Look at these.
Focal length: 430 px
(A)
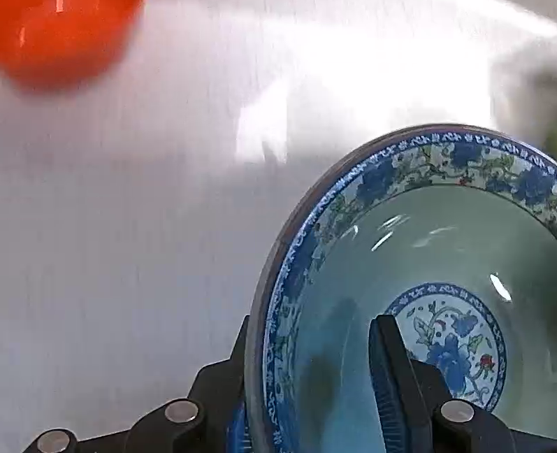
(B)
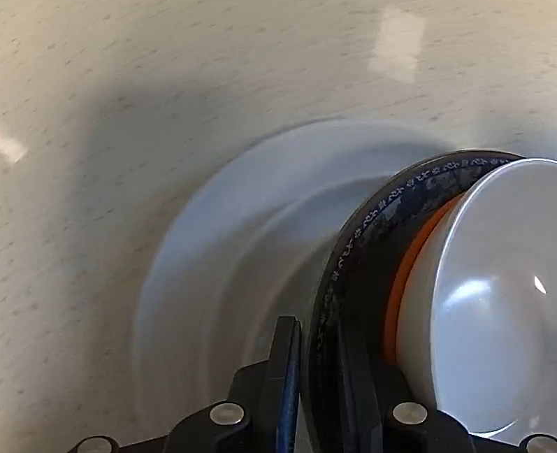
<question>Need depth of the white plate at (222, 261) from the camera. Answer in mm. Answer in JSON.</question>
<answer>{"estimate_mm": 205}</answer>
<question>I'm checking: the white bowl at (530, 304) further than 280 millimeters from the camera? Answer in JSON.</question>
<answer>{"estimate": false}</answer>
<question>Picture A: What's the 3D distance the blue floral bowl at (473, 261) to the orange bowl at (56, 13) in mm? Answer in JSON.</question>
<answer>{"estimate_mm": 275}</answer>
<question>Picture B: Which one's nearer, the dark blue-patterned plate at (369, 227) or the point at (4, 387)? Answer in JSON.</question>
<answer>{"estimate": "dark blue-patterned plate at (369, 227)"}</answer>
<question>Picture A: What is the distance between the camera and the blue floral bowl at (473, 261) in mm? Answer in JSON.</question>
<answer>{"estimate_mm": 146}</answer>
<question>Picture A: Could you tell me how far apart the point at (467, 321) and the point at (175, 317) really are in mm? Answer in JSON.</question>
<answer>{"estimate_mm": 119}</answer>
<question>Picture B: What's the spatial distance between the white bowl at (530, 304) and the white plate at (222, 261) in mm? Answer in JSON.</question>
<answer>{"estimate_mm": 137}</answer>
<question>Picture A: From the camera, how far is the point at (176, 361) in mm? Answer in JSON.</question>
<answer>{"estimate_mm": 173}</answer>
